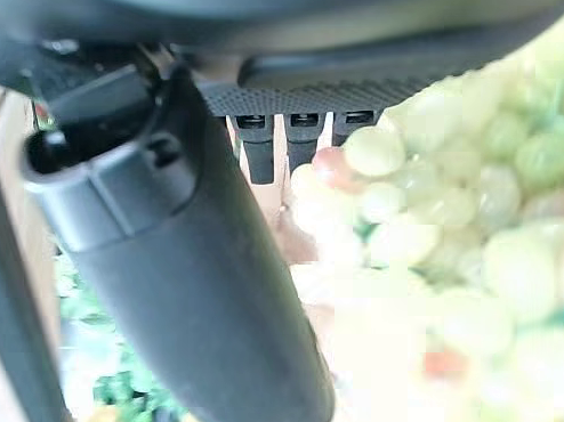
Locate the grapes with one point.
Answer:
[443, 217]

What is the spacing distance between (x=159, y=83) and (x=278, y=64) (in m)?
0.018

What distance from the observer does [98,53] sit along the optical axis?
0.049 m

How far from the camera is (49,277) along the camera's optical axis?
18.1 centimetres

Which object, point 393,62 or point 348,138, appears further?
point 348,138

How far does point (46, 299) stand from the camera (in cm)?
17.2

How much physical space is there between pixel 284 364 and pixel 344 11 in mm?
67

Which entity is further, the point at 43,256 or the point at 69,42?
the point at 43,256

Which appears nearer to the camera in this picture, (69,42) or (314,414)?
(69,42)

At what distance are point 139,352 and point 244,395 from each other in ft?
0.083

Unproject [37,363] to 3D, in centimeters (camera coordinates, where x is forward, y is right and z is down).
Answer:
(16.7, -12.4, 7.7)

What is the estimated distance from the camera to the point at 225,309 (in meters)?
0.063

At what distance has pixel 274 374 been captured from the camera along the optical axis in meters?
0.076

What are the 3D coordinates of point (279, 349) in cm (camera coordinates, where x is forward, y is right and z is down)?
(7.4, -0.1, 3.0)

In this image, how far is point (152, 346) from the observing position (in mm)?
64

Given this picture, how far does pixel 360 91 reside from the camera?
0.076 metres

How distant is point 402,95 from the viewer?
0.073 meters
